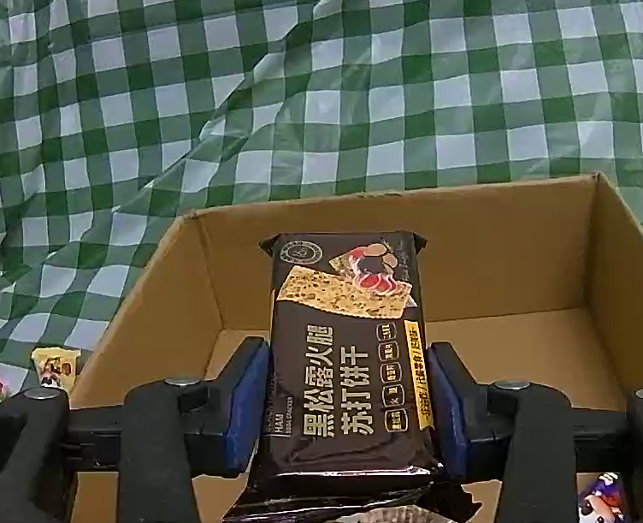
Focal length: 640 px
Query: Need to know the nearer one: the point at x=182, y=522 or the point at x=33, y=282. Use a full sentence.
Result: The nearer to the camera, of the point at x=182, y=522 and the point at x=33, y=282, is the point at x=182, y=522.
Query: At what distance from the camera does the point at x=57, y=140 appear? Tell me briefly.
Result: The scene depth at the point at x=57, y=140 is 0.655m.
Query: how far behind the point at x=267, y=487, depth-wise, is the point at x=337, y=335? Use a full sentence.
Result: The front-to-back separation from the point at x=267, y=487 back to the point at x=337, y=335 is 0.023m.
Query: Answer this for the image: the point at x=458, y=270 closer to the camera than the point at x=320, y=468?
Result: No
Query: The point at x=57, y=140 and the point at x=182, y=522: distance? Tell me briefly.
Result: The point at x=57, y=140 and the point at x=182, y=522 are 0.673m apart.
